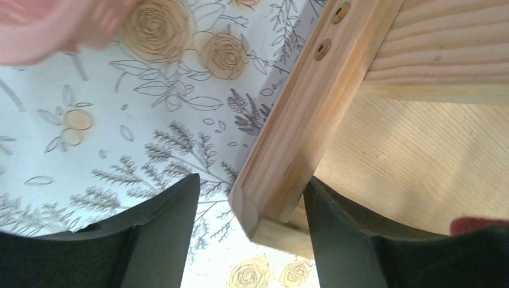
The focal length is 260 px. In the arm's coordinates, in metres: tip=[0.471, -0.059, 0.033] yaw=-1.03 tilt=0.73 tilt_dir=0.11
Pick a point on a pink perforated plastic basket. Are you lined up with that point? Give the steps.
Pink perforated plastic basket: at (47, 26)
Where the gripper would land if lowered straight down: (252, 179)
Offset right in the picture ≈ -0.070 m
Offset up in the picture ≈ 0.066 m
Picture right, in the arm's axes = (cos(yaw), sin(yaw)) = (cos(-1.03), sin(-1.03)) = (0.515, -0.857)
Picture up, in the arm's axes = (-sin(yaw), cos(yaw)) = (0.857, 0.515)
Move = offset right × picture right + offset up × picture up = -0.070 × (0.515, -0.857) + 0.066 × (0.857, 0.515) = (0.021, 0.094) m
Target = tip + move = (0.471, -0.059) + (0.021, 0.094) = (0.492, 0.035) m
Length of the move = √(0.021² + 0.094²) = 0.096 m
Lined up (within 0.02 m)? 0.096 ≥ 0.02, so no
